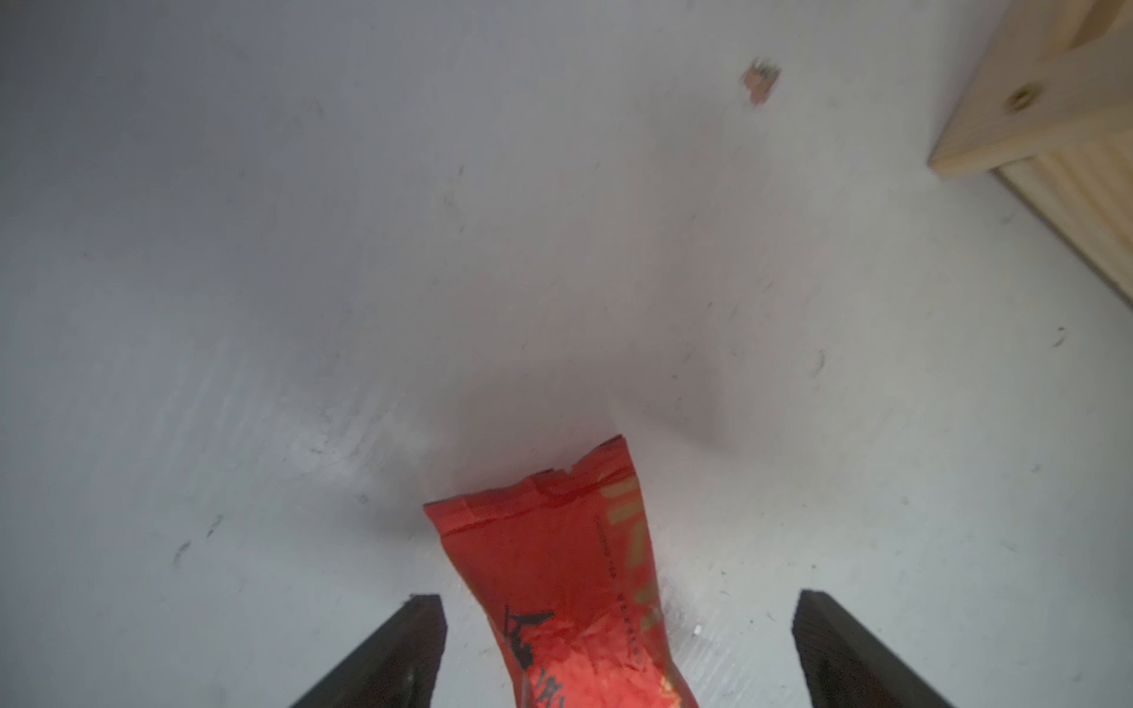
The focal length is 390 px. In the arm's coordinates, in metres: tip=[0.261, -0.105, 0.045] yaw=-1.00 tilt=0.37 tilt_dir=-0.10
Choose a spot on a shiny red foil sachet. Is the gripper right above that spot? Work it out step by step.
Shiny red foil sachet: pixel (551, 570)
Spot straight below the gripper: (588, 568)
Gap right in the image ≈ -0.010 m
Gap up in the image ≈ -0.001 m
Image right, in the arm's axes = (cos(yaw), sin(yaw)) = (cos(-1.00), sin(-1.00)) = (0.540, -0.841)
Image up, in the arm's axes = (-sin(yaw), cos(yaw)) = (0.841, 0.540)
Move = gap right * image right + gap up * image up = -0.010 * (0.540, -0.841) + (-0.001) * (0.841, 0.540) = (-0.006, 0.008) m
New position = tip + move = (0.261, -0.105) + (-0.006, 0.008) = (0.255, -0.097) m
Length of the move = sqrt((-0.006)^2 + 0.008^2) = 0.010 m
Lined up (within 0.02 m)? 0.010 < 0.02, so yes
